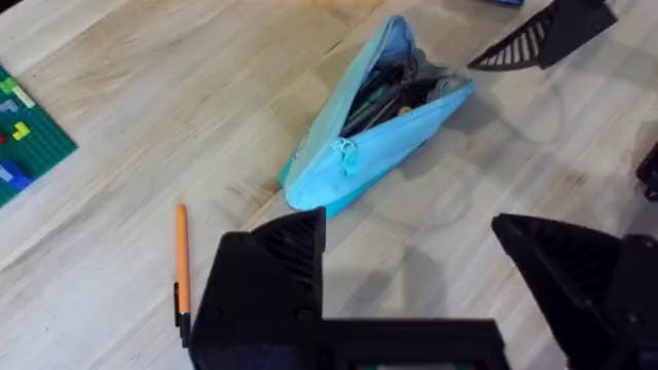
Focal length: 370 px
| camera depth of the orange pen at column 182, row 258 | 0.39 m |
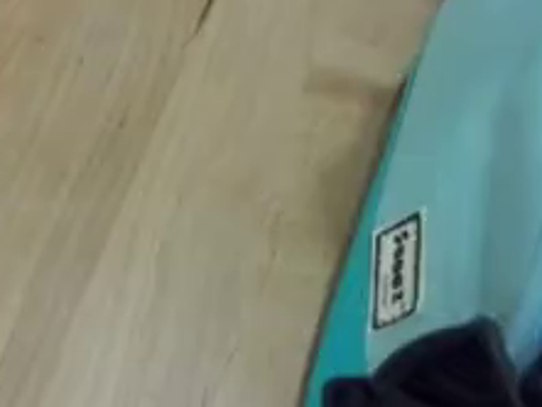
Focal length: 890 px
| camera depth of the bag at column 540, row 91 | 0.22 m |
